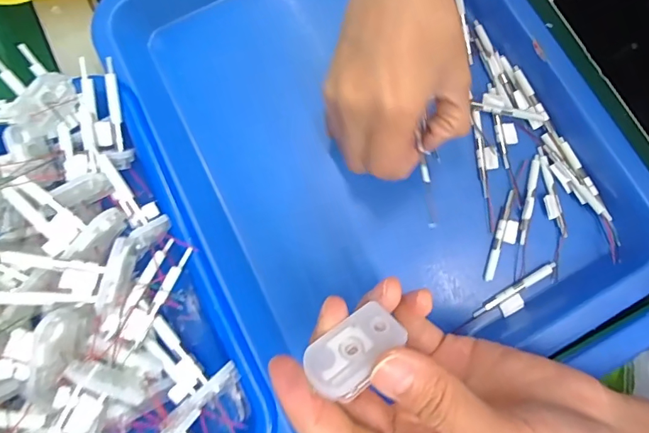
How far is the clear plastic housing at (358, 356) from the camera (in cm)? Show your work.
Opposite edges: (312, 387), (395, 319)
Real size ≈ 3.8 cm
Apparent size = √((395 - 312)² + (387 - 319)²) = 107 px
Focal length ≈ 440 px
Distance from the camera = focal length × real size / apparent size = 440 × 3.8 / 107 = 15.6 cm
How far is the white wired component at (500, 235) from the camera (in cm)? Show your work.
Opposite edges: (516, 189), (490, 281)
Real size ≈ 6.1 cm
Apparent size = √((516 - 490)² + (281 - 189)²) = 96 px
Distance from the camera = focal length × real size / apparent size = 440 × 6.1 / 96 = 28.0 cm
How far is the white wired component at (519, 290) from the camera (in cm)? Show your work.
Opposite edges: (471, 318), (556, 263)
Real size ≈ 6.3 cm
Apparent size = √((556 - 471)² + (318 - 263)²) = 101 px
Distance from the camera = focal length × real size / apparent size = 440 × 6.3 / 101 = 27.4 cm
